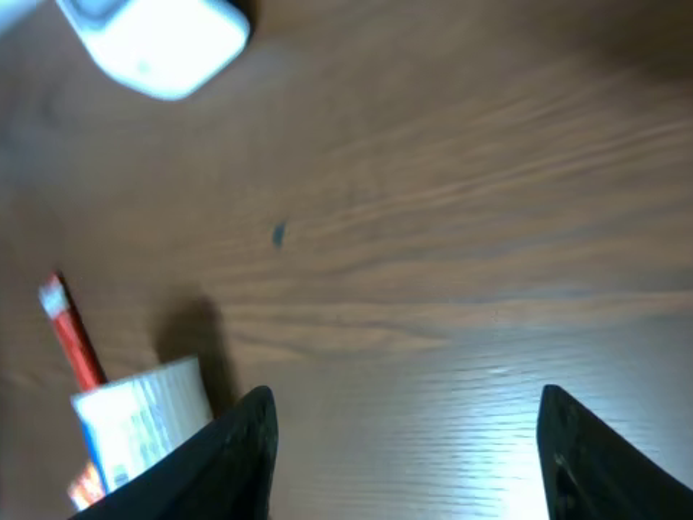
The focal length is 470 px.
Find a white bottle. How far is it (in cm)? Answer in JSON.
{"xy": [160, 42], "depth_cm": 28.8}
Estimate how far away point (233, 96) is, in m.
0.32
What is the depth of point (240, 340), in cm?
33.5
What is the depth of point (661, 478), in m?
0.06
